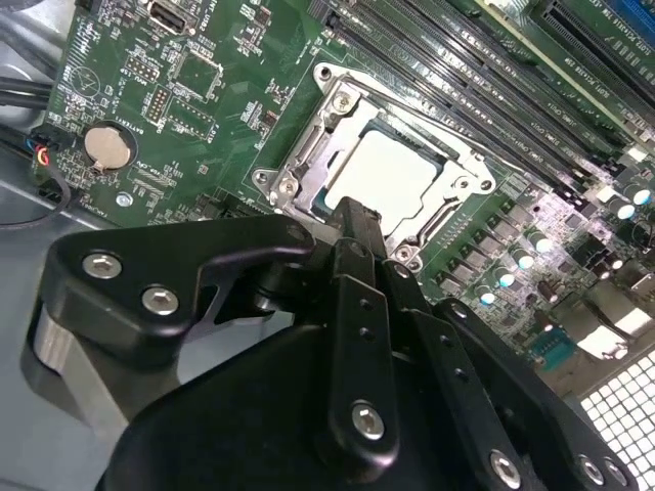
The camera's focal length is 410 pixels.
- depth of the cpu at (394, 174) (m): 0.188
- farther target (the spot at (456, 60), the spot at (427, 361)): spot at (456, 60)
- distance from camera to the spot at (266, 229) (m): 0.106
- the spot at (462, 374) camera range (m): 0.084
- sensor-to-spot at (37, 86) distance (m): 0.186
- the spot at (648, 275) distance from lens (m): 0.212
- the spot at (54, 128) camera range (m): 0.182
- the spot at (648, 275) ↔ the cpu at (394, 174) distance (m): 0.149
